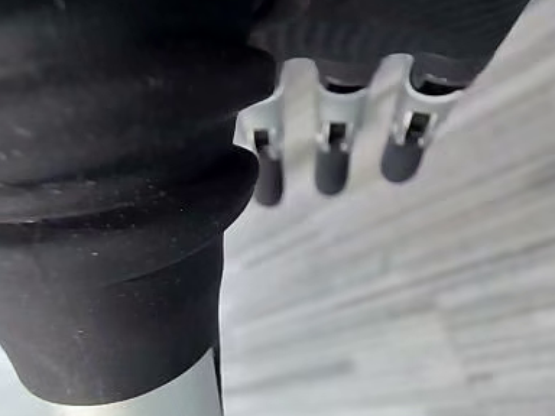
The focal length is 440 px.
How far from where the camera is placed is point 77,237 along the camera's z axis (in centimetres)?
5.9

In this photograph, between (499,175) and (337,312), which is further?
(337,312)

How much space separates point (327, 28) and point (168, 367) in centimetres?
6.5

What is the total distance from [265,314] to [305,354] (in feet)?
0.362

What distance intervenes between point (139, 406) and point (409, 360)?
25.57 inches

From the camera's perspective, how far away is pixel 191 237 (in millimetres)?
62

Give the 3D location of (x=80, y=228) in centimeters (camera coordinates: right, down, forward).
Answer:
(-2.6, 0.3, 5.9)

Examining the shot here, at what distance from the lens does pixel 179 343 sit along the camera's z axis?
0.242ft

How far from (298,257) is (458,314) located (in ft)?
0.925

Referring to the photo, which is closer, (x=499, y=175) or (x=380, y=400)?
(x=499, y=175)

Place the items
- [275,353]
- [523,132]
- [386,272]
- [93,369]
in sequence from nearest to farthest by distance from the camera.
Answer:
1. [93,369]
2. [523,132]
3. [386,272]
4. [275,353]

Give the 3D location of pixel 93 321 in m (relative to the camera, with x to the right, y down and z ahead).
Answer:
(-0.028, 0.017, 0.066)

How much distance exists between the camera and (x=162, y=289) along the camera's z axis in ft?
0.222

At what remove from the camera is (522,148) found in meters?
0.525

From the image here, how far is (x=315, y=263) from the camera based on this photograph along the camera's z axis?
0.743m

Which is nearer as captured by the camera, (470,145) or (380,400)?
(470,145)

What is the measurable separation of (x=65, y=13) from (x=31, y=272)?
33 mm

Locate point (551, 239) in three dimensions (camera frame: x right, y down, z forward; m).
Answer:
(0.328, 0.038, 0.514)

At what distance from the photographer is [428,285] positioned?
2.029 feet

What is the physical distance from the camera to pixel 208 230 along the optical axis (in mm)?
64

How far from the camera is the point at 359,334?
2.307 ft

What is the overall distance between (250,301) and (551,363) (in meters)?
0.514

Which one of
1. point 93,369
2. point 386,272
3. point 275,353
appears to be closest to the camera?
point 93,369
